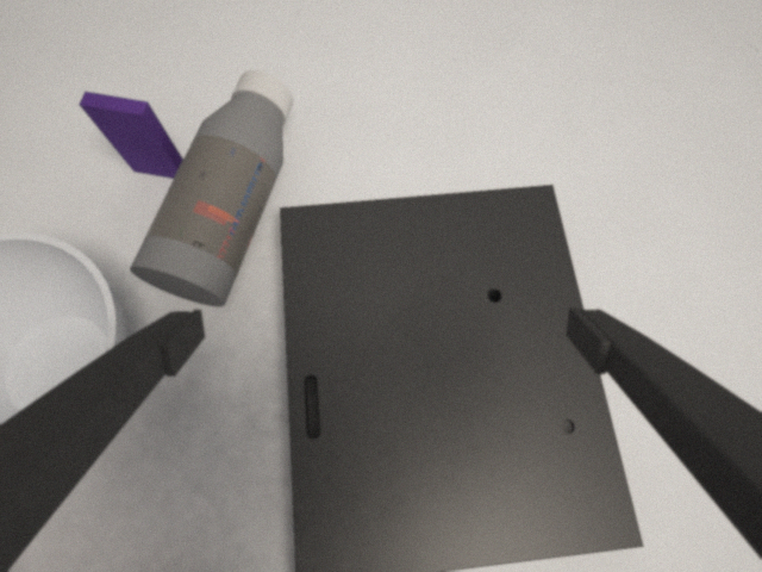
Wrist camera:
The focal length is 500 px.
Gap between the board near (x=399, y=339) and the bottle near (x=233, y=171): 7 mm
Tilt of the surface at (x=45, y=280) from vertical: 28 degrees
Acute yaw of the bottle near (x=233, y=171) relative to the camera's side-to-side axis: 74 degrees
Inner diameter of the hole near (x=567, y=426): 6 mm
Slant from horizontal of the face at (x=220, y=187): 23 degrees
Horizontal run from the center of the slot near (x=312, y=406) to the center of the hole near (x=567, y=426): 112 mm
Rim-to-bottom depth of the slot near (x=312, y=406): 12 mm
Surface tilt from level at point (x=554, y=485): 0 degrees
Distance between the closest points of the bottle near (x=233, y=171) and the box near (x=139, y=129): 10 mm
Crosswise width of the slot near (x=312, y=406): 6 mm
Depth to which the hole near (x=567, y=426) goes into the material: 3 mm
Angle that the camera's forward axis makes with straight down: 19 degrees
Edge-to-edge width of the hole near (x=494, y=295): 7 mm
